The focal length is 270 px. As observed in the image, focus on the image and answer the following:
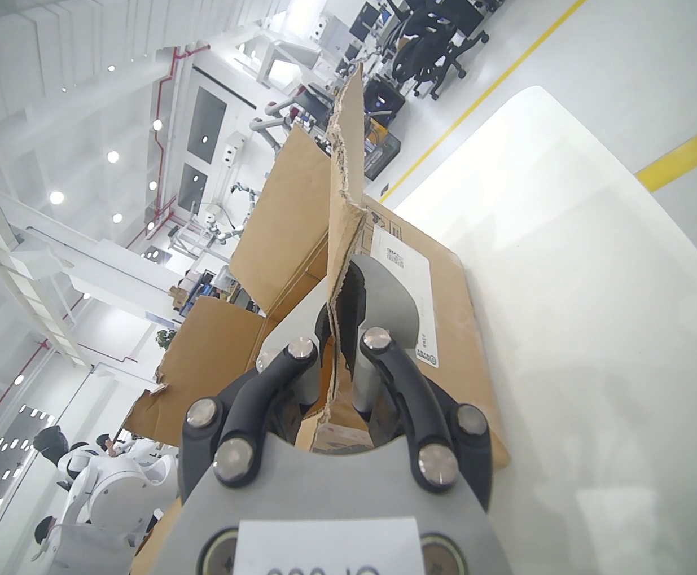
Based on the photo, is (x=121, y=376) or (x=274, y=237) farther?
(x=121, y=376)

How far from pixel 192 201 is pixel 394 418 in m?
7.169

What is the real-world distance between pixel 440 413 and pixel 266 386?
0.156ft

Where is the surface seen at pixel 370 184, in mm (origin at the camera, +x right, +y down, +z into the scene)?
(207, -1055, 2754)

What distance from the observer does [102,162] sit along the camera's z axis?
3.796 metres

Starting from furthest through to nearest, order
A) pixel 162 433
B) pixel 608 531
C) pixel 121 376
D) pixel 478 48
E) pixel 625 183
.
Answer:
pixel 121 376 > pixel 478 48 > pixel 162 433 > pixel 625 183 > pixel 608 531

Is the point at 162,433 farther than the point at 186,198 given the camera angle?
No

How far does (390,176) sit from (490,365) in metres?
2.400

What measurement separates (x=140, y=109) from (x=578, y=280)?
5510mm

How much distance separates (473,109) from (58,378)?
25.334 feet

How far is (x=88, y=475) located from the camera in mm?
333

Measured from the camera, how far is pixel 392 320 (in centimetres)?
10.0

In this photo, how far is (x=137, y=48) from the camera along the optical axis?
8.921 feet

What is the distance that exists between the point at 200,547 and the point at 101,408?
706.6 cm

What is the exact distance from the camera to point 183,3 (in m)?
2.755

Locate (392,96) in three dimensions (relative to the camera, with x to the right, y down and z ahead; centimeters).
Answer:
(53.5, -236.4, 322.6)

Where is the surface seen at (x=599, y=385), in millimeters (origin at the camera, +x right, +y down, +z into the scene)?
(175, 69, 182)

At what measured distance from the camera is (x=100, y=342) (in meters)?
5.212

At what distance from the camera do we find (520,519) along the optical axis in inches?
7.16

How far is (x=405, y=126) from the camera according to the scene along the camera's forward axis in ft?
8.830

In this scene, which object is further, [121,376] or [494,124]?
[121,376]

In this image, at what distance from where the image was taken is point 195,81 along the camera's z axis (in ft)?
13.590

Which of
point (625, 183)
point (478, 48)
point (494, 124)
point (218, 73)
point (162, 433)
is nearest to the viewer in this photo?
point (625, 183)
